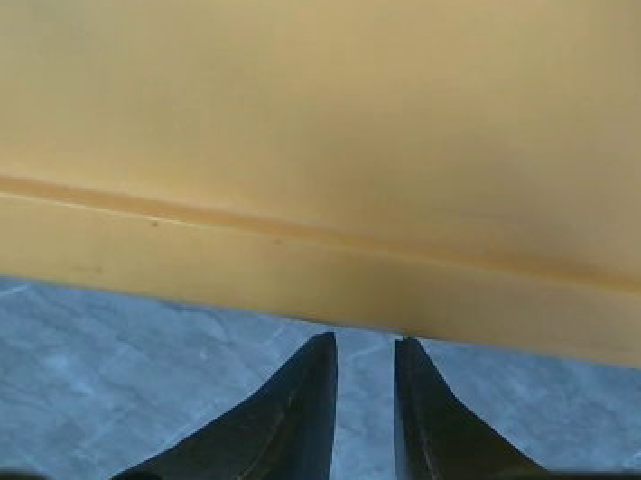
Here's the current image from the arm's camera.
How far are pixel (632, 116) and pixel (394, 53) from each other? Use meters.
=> 0.034 meters
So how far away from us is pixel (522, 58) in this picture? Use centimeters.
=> 9.2 centimeters
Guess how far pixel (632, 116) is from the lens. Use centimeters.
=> 9.5 centimeters
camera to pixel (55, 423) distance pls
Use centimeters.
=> 30.4 centimeters
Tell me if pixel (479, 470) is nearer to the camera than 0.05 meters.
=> No
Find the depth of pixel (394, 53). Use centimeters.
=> 9.2 centimeters
